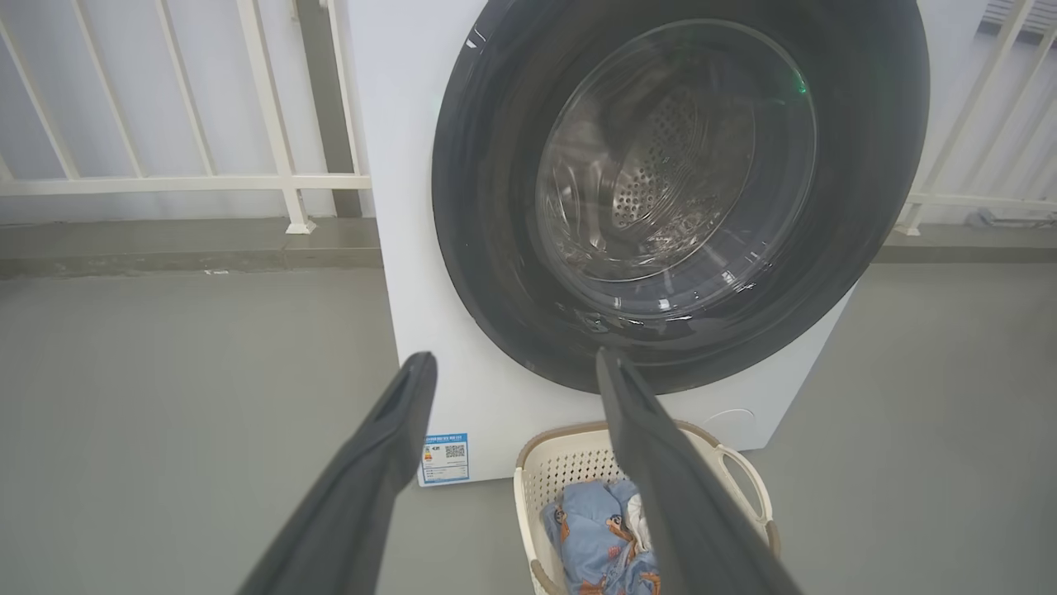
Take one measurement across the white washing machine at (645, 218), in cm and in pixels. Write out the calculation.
True size: about 51.8 cm
Edge pixels: (381, 245), (907, 193)
Apparent size = sqrt((907 - 381)^2 + (245 - 193)^2) = 529 px
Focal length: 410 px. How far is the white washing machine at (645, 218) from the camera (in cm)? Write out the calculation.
Distance = focal length * true size / apparent size = 410 * 51.8 / 529 = 40.1 cm
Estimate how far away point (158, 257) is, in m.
0.988
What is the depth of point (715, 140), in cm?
43.4
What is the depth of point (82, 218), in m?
1.047
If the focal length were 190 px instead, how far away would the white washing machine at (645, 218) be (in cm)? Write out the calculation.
Distance = focal length * true size / apparent size = 190 * 51.8 / 529 = 18.6 cm
